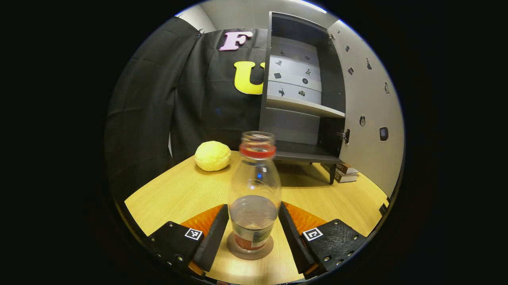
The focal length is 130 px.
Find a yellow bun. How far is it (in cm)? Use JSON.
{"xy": [212, 156], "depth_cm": 47.2}
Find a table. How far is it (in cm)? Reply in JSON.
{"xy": [178, 198], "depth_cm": 29.1}
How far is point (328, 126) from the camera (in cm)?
53.7
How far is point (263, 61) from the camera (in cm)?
78.5
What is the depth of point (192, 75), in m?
0.812
